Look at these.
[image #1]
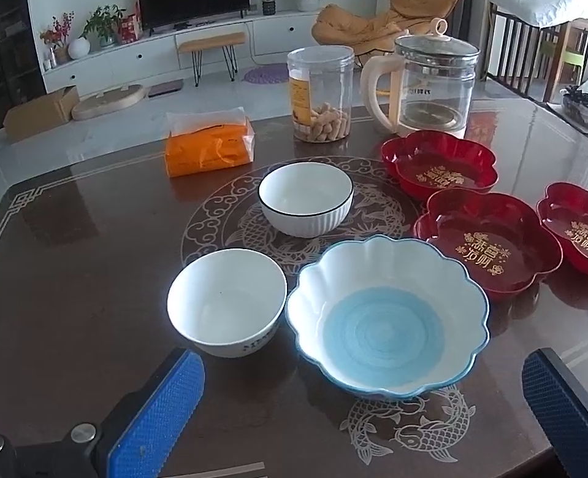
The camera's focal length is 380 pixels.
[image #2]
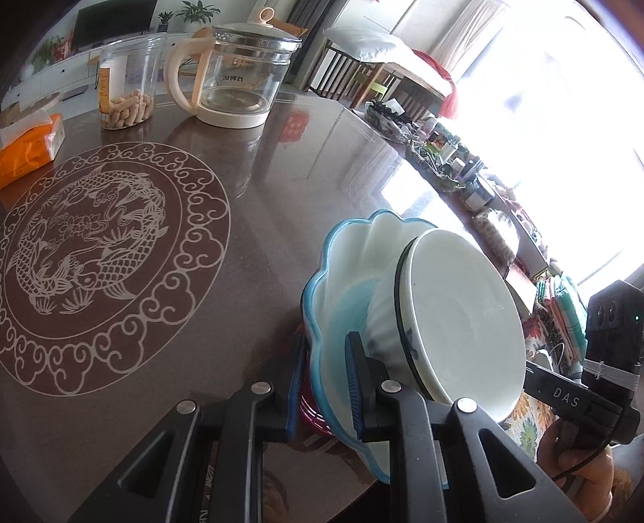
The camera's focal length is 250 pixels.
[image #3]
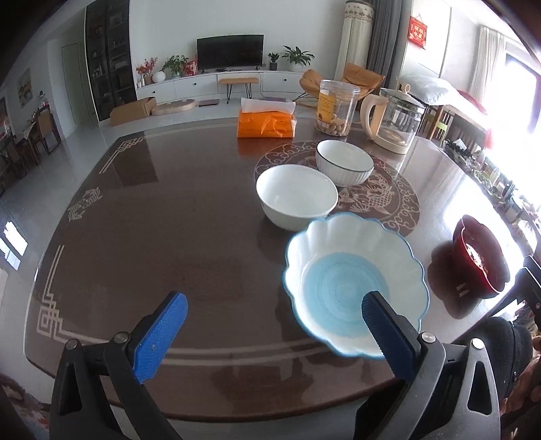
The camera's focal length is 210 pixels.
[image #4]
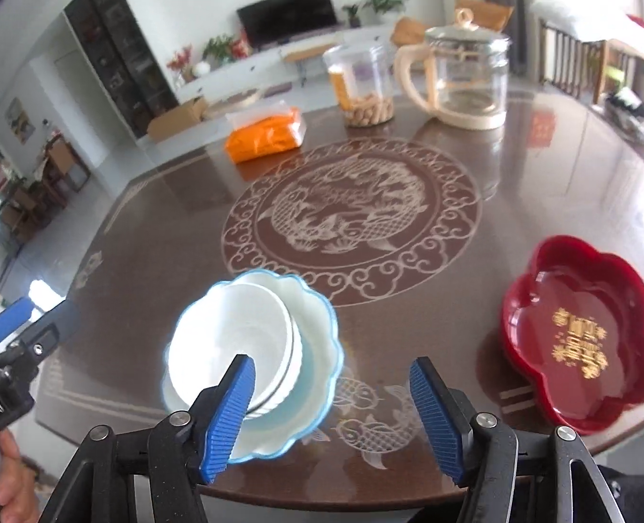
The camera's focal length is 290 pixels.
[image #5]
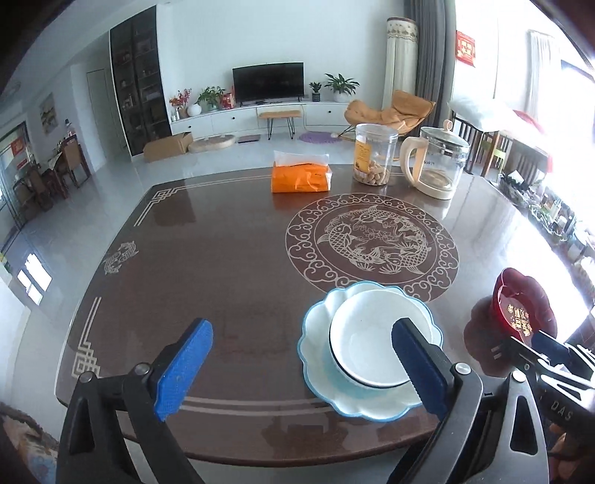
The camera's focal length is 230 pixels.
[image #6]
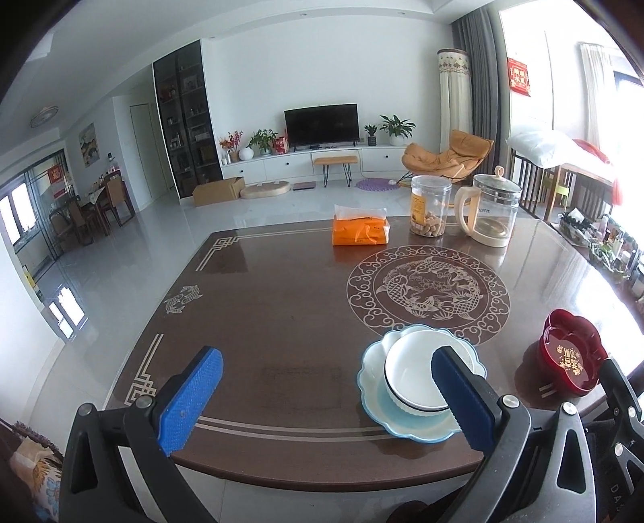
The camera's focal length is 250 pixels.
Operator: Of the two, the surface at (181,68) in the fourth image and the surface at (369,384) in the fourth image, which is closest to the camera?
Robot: the surface at (369,384) in the fourth image
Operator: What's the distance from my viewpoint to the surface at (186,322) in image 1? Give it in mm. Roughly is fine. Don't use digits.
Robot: three hundred thirty-nine millimetres
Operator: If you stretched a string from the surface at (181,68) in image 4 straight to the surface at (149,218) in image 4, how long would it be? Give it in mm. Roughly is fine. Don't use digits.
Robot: two thousand eight hundred seventy-six millimetres
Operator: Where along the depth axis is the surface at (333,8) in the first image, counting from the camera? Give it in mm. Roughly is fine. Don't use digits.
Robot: two thousand seventy millimetres
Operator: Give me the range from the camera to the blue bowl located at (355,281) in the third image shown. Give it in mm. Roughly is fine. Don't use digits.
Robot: two hundred forty-six millimetres
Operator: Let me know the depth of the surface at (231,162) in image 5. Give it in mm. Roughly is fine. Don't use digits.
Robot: two thousand twenty-two millimetres
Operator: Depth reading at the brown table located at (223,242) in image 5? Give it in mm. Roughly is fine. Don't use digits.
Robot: four hundred thirty-eight millimetres
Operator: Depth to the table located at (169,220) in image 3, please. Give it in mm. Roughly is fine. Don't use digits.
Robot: three hundred three millimetres
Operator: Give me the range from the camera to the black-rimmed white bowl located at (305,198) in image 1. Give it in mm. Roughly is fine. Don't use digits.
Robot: four hundred eighty-four millimetres
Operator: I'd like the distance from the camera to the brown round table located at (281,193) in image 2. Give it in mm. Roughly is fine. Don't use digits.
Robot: three hundred seven millimetres
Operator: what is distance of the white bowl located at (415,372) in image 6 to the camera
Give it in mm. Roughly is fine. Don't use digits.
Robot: two hundred ninety-one millimetres
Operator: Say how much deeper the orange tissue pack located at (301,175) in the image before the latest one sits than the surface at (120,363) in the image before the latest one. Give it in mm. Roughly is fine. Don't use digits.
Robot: two hundred eighty-eight millimetres
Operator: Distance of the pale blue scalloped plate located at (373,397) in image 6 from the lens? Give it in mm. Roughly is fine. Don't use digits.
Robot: two hundred seventy-four millimetres
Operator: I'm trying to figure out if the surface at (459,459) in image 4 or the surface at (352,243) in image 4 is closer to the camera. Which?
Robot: the surface at (459,459) in image 4
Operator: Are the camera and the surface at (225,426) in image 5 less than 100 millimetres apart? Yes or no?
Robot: no
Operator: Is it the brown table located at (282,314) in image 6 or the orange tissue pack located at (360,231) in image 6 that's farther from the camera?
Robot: the orange tissue pack
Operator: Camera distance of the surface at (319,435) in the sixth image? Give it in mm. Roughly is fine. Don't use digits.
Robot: two hundred eighty-two millimetres
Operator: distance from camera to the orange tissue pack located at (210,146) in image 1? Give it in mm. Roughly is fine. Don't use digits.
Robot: five hundred ninety-four millimetres
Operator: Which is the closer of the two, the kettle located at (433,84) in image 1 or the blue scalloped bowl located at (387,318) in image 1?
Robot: the blue scalloped bowl
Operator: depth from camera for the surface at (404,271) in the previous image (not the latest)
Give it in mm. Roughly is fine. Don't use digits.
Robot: three hundred seventy-six millimetres
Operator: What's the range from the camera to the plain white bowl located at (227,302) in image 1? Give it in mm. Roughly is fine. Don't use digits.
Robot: three hundred seventy-seven millimetres
